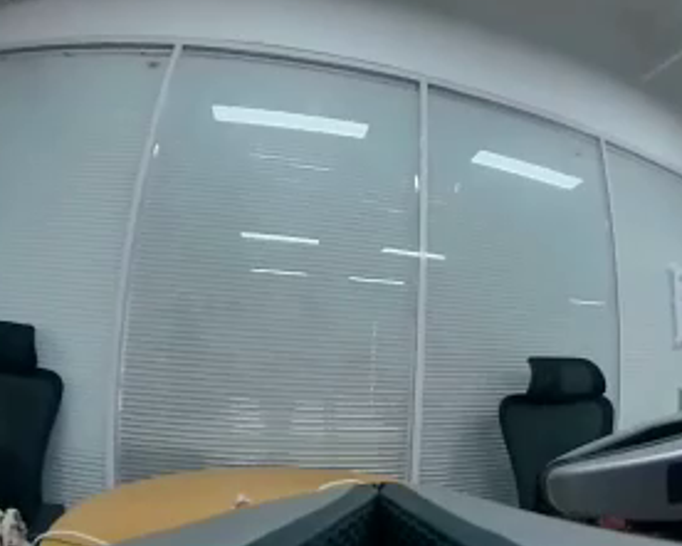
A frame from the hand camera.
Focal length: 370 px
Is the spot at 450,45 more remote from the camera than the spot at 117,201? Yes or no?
yes
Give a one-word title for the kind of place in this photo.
Office
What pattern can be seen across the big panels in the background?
They have thin horizontal lines, like closed blinds behind glass.
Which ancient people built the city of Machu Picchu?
Machu Picchu was built by the Inca.
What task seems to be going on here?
No clear task is visible
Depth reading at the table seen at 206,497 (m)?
0.84 metres
